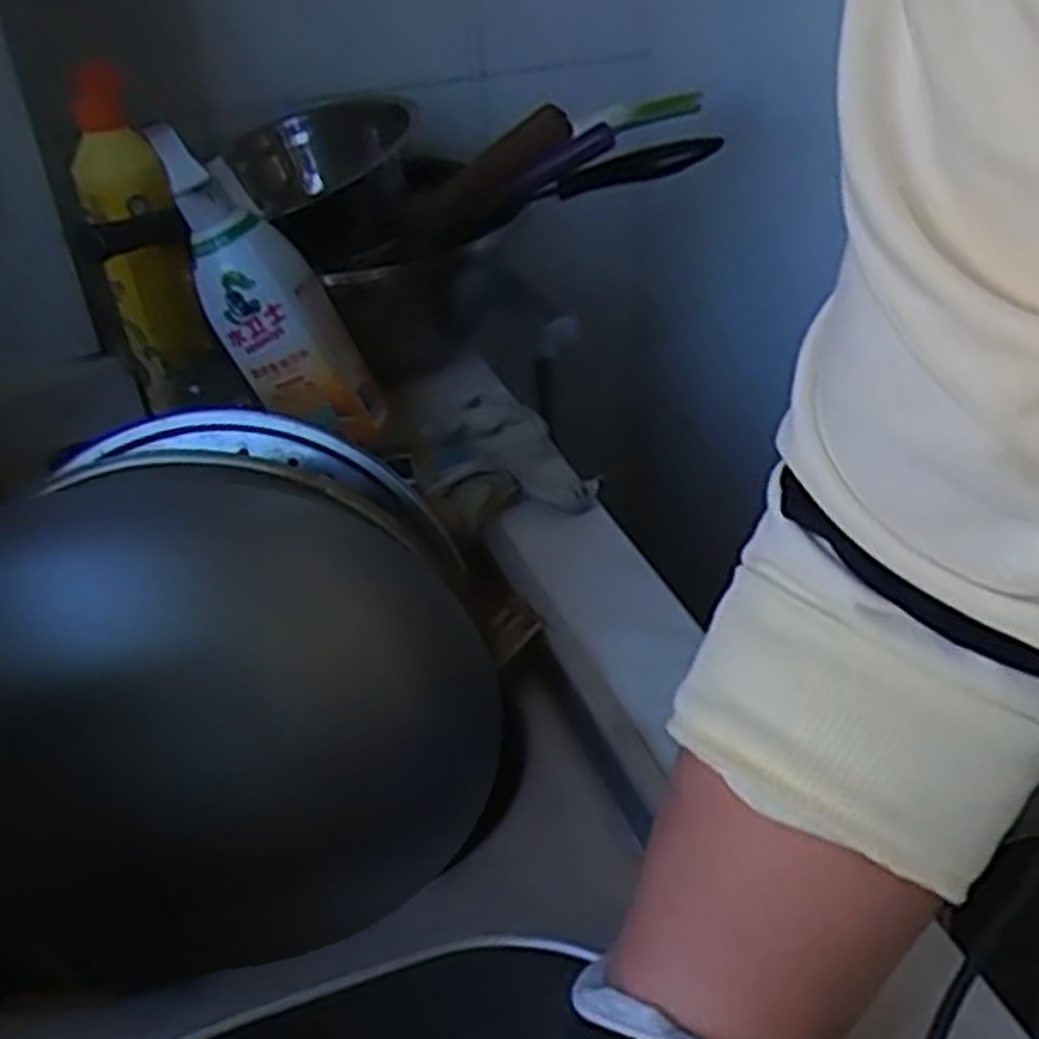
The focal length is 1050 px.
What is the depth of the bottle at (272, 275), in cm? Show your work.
Opposite edges: (169, 126), (338, 434)
Physical size ≈ 23.0 cm
Apparent size = √((338 - 169)² + (434 - 126)²) = 351 px
Distance = focal length · physical size / apparent size = 1050 · 23.0 / 351 = 68.8 cm
